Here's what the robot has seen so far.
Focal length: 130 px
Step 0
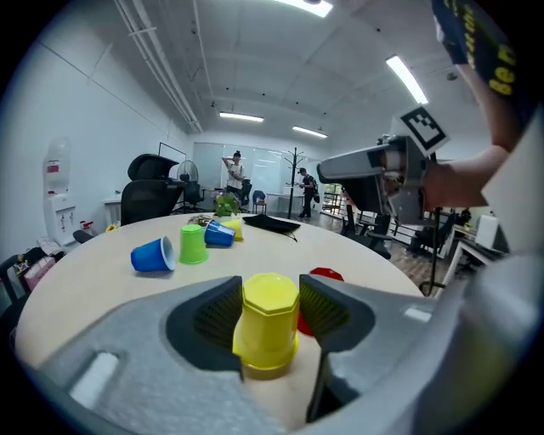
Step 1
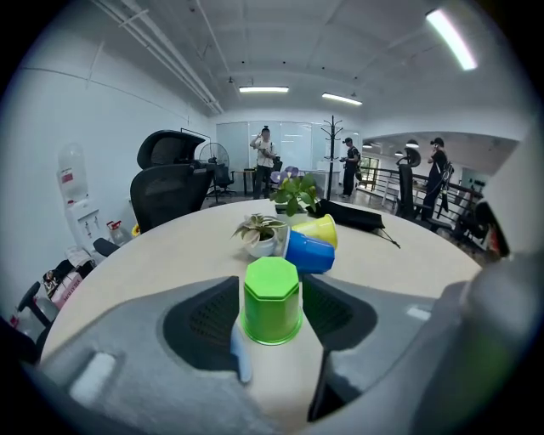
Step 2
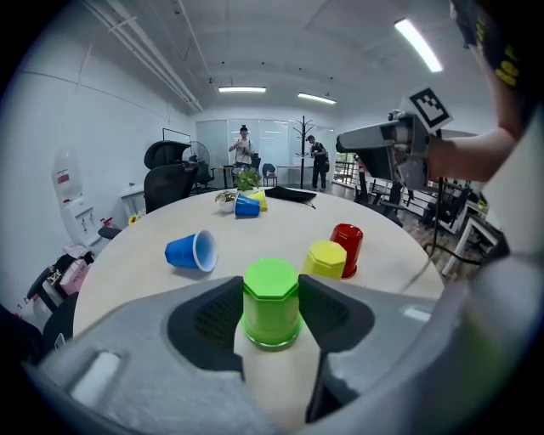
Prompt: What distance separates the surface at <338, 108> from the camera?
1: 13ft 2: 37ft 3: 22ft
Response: 1: 13ft

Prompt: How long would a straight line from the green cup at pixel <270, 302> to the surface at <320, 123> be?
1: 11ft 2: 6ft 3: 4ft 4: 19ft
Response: 4: 19ft

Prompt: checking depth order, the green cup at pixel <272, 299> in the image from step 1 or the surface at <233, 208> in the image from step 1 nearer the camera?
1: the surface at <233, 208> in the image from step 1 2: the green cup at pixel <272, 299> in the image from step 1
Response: 2: the green cup at pixel <272, 299> in the image from step 1

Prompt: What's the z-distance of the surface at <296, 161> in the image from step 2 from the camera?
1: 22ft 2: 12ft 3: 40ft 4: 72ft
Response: 2: 12ft

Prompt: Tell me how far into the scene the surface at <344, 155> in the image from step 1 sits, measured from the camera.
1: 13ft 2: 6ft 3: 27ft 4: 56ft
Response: 1: 13ft

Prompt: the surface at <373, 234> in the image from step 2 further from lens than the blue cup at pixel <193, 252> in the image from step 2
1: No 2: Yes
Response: 2: Yes

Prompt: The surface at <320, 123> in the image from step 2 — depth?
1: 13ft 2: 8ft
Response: 1: 13ft

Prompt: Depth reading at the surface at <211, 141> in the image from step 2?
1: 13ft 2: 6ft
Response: 1: 13ft

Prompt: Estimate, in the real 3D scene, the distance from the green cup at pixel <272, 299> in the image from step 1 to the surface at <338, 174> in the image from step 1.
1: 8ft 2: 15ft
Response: 2: 15ft

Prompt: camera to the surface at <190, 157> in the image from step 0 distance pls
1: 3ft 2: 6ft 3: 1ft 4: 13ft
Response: 4: 13ft

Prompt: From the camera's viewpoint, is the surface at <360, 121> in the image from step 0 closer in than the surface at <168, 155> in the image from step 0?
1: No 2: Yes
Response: 1: No

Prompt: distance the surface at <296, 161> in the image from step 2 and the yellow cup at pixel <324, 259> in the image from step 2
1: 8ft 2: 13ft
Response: 2: 13ft

